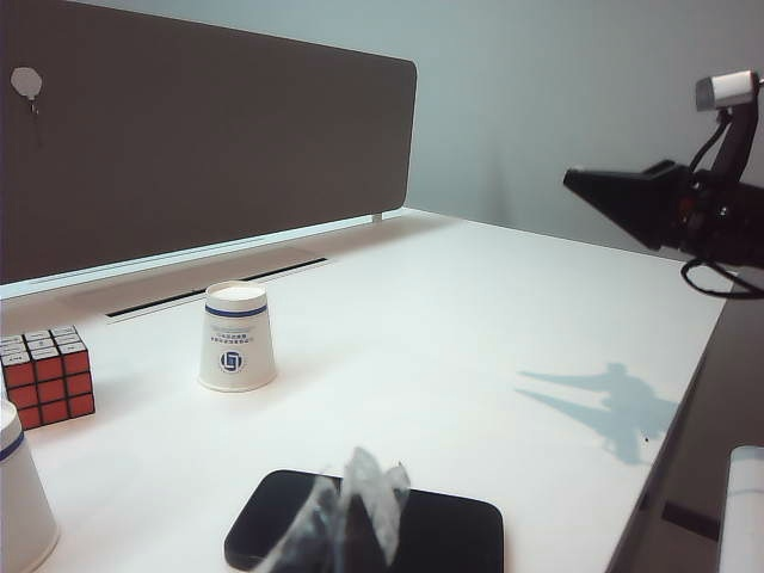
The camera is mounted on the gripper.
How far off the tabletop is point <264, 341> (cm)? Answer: approximately 4.1cm
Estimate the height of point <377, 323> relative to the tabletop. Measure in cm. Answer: approximately 0.0cm
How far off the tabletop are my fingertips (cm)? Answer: approximately 19.7cm
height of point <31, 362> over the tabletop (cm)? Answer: approximately 5.7cm
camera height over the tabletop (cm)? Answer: approximately 26.4cm
